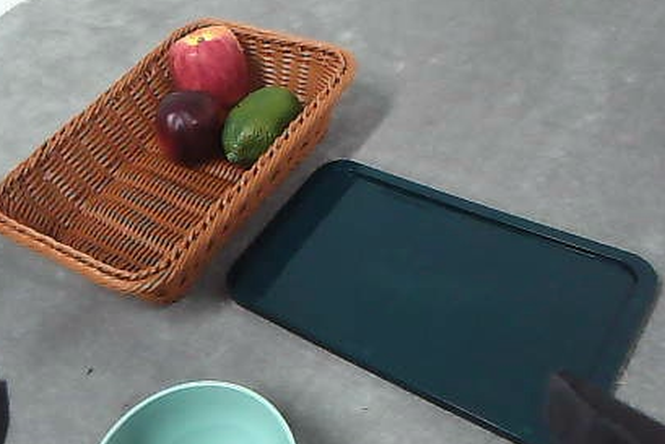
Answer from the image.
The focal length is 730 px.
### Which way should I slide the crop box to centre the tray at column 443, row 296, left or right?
right

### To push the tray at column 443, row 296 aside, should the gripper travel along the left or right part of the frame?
right

